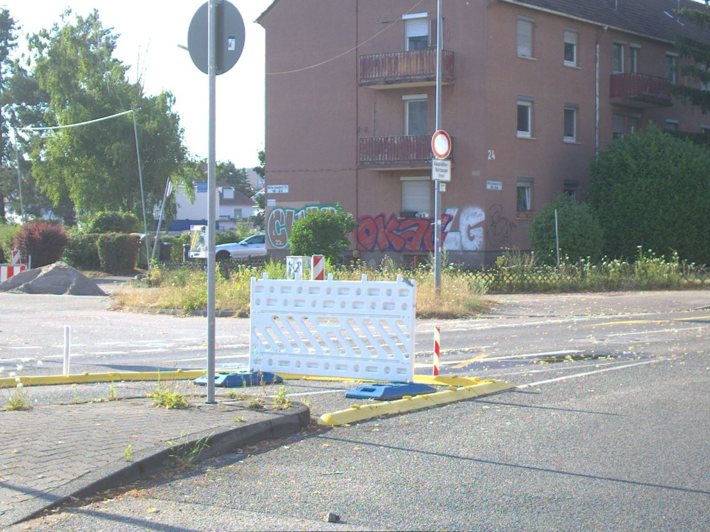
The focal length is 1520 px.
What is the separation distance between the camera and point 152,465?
30.4 feet

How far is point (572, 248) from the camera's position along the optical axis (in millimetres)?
47775

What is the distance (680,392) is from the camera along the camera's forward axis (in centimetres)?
1495

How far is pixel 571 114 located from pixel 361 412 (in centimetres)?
4341

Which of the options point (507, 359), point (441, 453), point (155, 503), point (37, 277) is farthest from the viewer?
point (37, 277)

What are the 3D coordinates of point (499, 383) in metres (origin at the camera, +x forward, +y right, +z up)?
(14.74, 1.40, -1.13)

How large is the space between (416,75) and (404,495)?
1687 inches

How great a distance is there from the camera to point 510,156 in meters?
51.0

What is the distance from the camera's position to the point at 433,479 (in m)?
9.35

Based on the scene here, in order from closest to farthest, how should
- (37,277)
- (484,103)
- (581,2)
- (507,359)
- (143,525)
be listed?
(143,525)
(507,359)
(37,277)
(484,103)
(581,2)

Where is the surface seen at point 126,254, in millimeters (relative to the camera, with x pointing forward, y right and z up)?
(57973, -8717, 437)

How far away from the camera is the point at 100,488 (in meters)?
8.57

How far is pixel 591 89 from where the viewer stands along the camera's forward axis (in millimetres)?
55599

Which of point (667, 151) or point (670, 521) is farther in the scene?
point (667, 151)

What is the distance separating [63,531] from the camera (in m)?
7.61

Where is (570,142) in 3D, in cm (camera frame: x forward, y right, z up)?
(5437, 772, 438)

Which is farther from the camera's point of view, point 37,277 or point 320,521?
point 37,277

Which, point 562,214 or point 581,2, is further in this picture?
point 581,2

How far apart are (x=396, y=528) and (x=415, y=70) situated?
4387cm

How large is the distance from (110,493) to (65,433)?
5.11ft

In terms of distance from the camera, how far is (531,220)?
5209 centimetres

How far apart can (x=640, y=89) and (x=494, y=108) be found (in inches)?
367

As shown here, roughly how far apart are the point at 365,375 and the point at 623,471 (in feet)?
17.3
